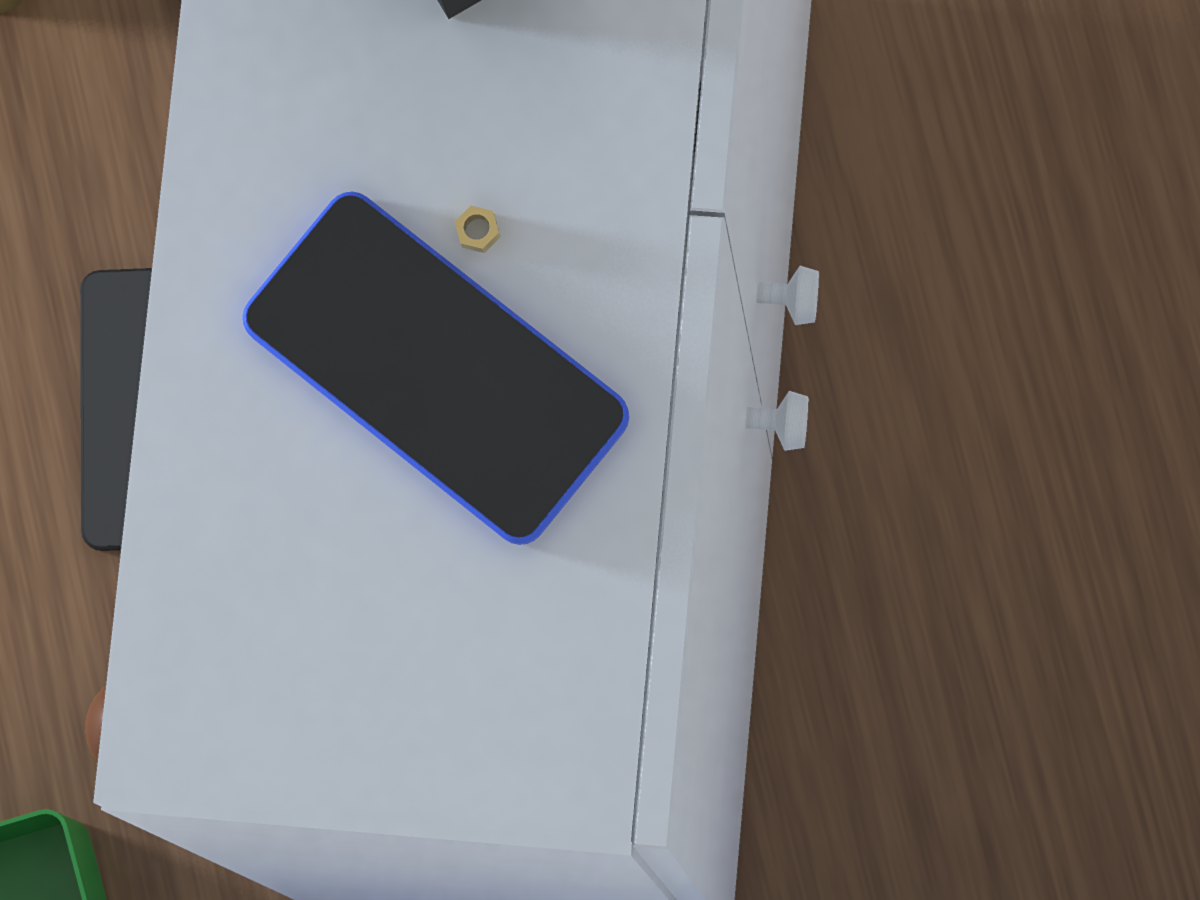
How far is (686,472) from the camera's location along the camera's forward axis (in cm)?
170.6

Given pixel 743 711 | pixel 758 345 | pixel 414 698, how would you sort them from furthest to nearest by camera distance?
pixel 743 711 > pixel 758 345 > pixel 414 698

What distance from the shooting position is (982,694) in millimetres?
2272

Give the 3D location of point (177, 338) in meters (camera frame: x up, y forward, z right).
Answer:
(0.045, 1.730, -0.170)

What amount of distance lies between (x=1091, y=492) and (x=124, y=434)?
0.521 metres

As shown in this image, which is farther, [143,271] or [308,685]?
[143,271]

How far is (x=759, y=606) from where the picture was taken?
2285 mm

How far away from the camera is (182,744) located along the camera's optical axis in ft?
5.584

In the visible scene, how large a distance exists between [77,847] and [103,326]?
0.289m

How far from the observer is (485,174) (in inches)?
68.21

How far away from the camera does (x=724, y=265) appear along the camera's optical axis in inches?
68.87

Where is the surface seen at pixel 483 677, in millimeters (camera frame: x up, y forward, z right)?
(-90, 1698, -46)

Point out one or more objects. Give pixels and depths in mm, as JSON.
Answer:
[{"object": "phone", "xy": [436, 367], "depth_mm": 1712}]

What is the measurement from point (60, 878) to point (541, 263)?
69.2 cm

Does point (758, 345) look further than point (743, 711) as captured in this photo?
No

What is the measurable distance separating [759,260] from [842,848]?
39.3 cm

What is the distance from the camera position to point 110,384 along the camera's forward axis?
2327mm

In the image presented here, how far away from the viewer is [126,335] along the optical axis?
2331mm
